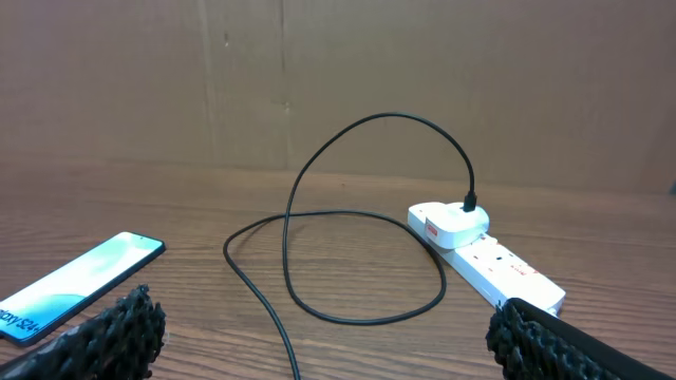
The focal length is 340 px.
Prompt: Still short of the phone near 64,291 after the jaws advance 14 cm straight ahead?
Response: Yes

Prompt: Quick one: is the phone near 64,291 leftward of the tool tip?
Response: Yes

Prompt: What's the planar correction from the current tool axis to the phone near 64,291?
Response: Left 27.4 cm, then down 16.6 cm

